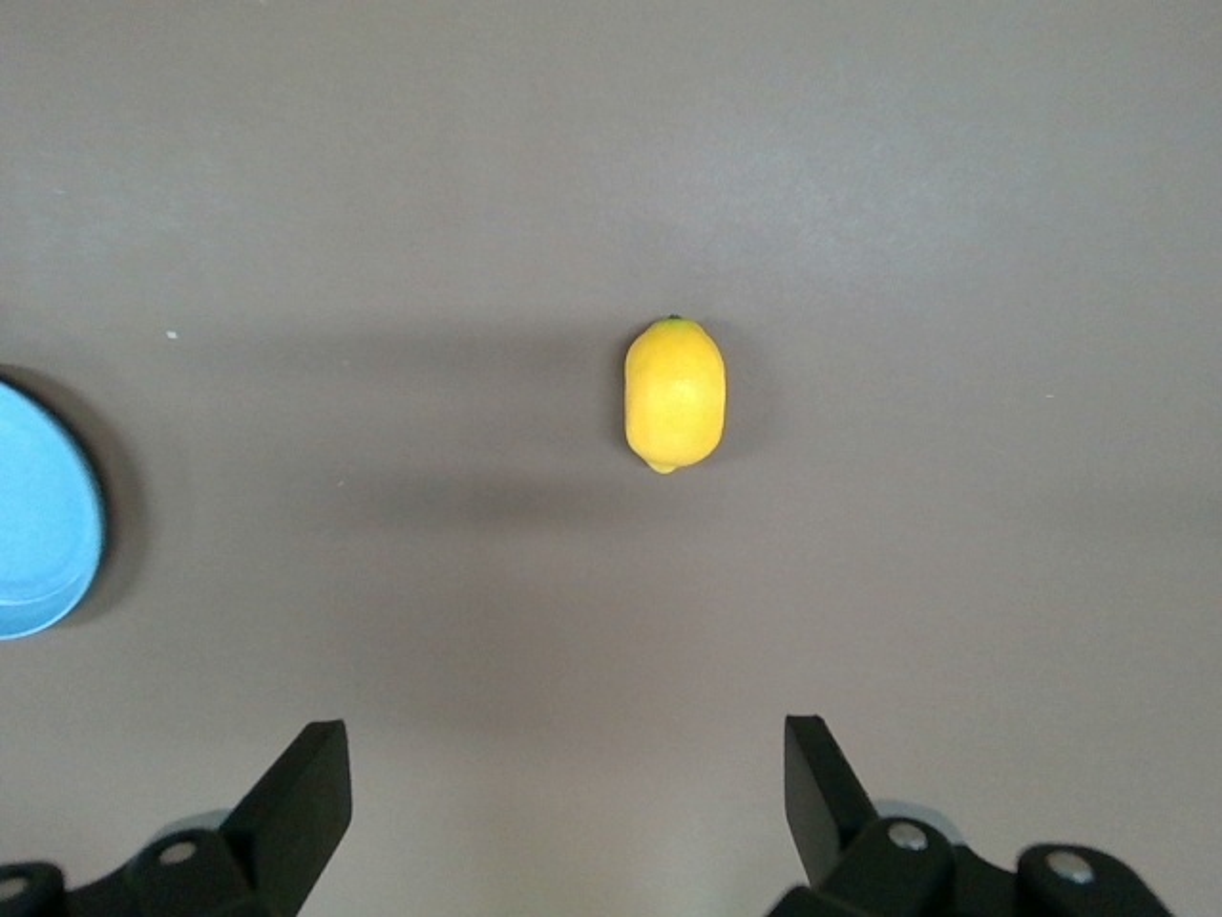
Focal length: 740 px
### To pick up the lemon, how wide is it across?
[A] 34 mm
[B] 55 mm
[B] 55 mm

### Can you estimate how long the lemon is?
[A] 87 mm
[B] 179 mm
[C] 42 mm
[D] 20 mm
[A] 87 mm

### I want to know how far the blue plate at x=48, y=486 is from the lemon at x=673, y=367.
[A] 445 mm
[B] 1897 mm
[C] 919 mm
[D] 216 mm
[A] 445 mm

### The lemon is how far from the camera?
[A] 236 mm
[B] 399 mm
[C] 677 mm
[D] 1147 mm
[B] 399 mm

